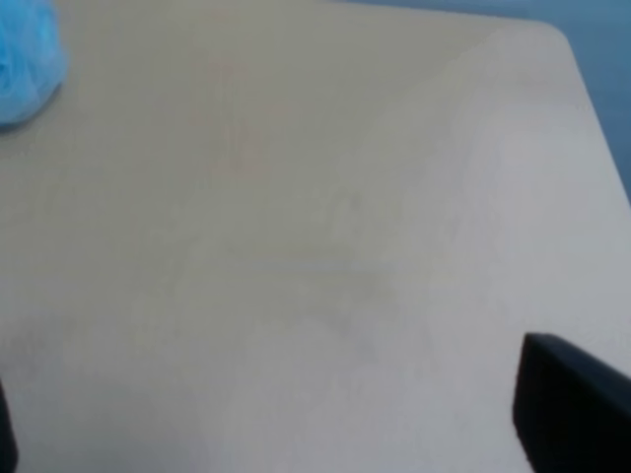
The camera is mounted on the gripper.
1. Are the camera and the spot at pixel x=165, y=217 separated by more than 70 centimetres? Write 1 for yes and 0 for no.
0
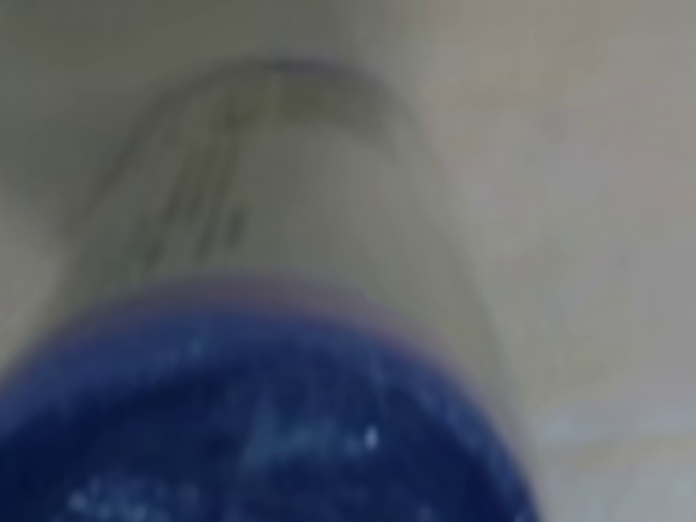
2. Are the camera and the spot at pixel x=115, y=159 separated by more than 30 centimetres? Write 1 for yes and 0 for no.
0
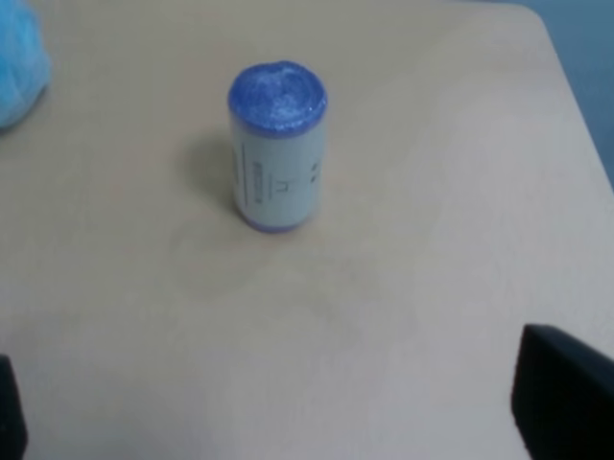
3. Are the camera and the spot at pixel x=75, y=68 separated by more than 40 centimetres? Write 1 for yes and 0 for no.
1
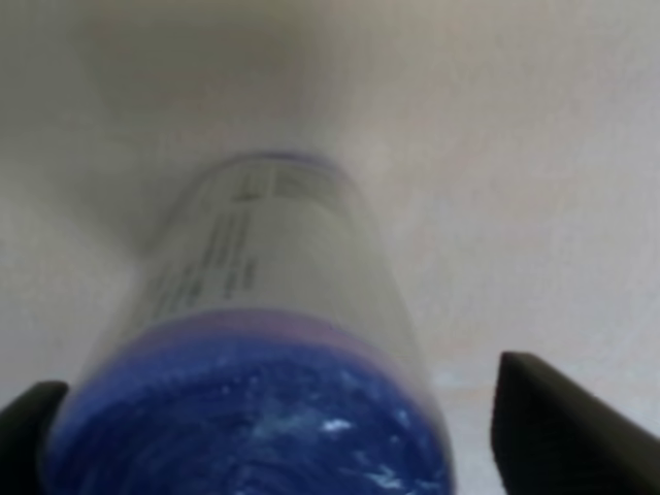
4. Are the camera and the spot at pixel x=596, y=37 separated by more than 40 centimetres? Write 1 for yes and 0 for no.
0
